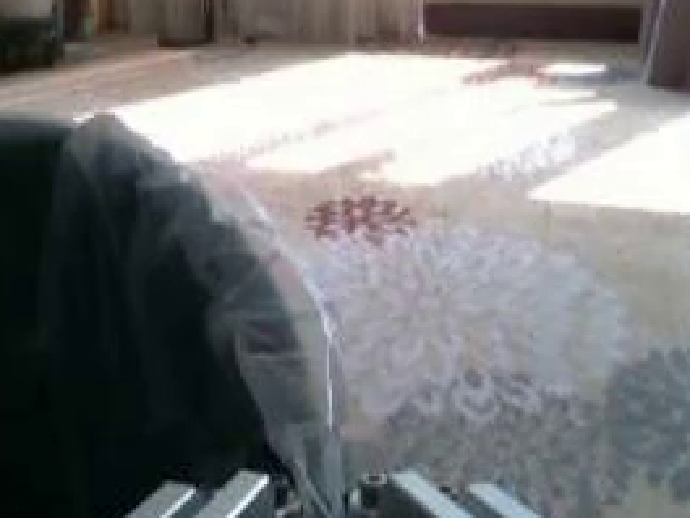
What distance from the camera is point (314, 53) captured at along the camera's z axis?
9.406 ft

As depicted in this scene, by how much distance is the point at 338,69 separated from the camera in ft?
8.863

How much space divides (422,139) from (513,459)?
1094 mm

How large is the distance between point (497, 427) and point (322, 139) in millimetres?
1081

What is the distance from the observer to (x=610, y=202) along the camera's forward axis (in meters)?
1.668

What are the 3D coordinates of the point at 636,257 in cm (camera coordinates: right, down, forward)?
(47.5, -0.4, 145.1)

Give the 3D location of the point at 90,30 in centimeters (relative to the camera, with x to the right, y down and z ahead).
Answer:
(-100.2, -67.4, 323.9)

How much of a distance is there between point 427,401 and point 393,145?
37.71 inches

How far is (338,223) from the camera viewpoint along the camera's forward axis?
1584 mm

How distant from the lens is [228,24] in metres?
3.217

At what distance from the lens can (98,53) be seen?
297.3 centimetres

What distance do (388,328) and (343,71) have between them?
58.36 inches

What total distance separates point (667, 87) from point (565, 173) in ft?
2.434

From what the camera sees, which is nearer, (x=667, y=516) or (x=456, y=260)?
(x=667, y=516)

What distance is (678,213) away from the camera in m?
1.610

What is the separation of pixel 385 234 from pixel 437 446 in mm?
569

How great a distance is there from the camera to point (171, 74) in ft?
8.775

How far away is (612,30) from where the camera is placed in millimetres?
2909

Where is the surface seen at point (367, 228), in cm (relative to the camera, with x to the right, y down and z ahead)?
(3.7, -4.3, 157.0)
